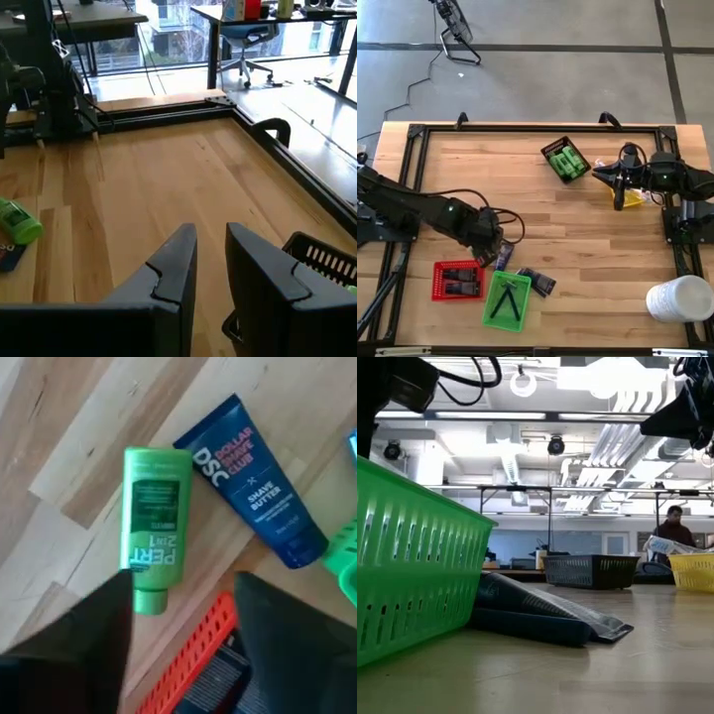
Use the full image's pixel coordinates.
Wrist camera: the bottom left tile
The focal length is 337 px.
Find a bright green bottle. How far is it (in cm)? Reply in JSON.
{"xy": [153, 533], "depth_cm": 18.5}
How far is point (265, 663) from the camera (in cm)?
8.0
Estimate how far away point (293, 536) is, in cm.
18.8
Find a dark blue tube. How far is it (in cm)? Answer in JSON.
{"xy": [254, 481], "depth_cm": 18.8}
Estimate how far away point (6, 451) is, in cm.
19.7
